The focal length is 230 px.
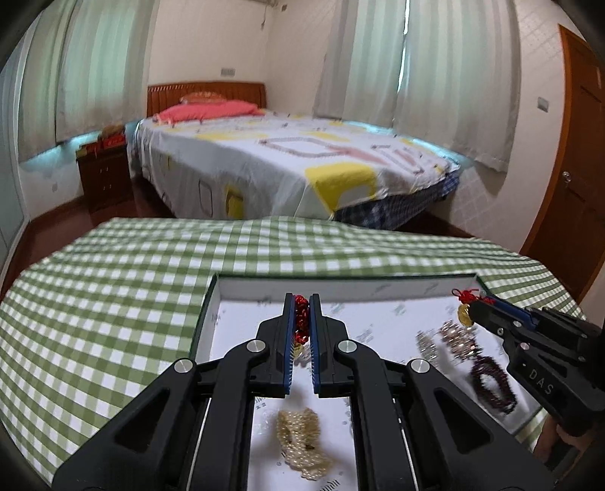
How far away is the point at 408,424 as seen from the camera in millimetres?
52

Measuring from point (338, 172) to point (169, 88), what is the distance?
216.7 centimetres

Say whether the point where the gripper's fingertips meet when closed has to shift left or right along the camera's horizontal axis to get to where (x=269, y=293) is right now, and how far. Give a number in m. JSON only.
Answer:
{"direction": "left", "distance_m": 0.035}

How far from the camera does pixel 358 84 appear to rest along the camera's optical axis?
1.508m

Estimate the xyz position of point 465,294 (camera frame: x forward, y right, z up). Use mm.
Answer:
(164, 142, -44)

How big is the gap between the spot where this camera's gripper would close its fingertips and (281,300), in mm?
114

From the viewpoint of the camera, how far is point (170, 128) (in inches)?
43.70

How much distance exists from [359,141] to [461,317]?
972 mm

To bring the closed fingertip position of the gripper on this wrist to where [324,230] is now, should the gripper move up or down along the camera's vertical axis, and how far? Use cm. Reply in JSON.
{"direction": "up", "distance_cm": 5.8}

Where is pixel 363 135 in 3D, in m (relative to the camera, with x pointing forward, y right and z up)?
(1.213, 0.350, 0.626)

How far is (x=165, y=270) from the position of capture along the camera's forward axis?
0.837ft

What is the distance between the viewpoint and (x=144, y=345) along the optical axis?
0.169 meters

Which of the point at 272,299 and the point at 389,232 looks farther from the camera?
the point at 389,232

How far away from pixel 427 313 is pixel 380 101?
1728 millimetres

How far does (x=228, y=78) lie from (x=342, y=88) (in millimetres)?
1303

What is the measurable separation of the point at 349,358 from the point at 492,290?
36.5 centimetres

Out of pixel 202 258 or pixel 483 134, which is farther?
pixel 483 134

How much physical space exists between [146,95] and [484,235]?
9.788 feet

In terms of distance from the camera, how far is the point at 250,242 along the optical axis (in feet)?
1.064

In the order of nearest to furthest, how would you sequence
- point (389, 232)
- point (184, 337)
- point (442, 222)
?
point (184, 337)
point (389, 232)
point (442, 222)

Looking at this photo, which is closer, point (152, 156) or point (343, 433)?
point (343, 433)

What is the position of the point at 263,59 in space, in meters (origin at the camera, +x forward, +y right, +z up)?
(2.128, -0.471, 2.211)

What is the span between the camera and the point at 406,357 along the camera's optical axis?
19.1cm

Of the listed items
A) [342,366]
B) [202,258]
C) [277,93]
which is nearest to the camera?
[342,366]

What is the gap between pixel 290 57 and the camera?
6.344 ft

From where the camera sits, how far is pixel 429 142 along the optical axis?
1.336 metres

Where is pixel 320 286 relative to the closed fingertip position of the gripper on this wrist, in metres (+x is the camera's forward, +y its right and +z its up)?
(0.106, 0.019, -0.009)
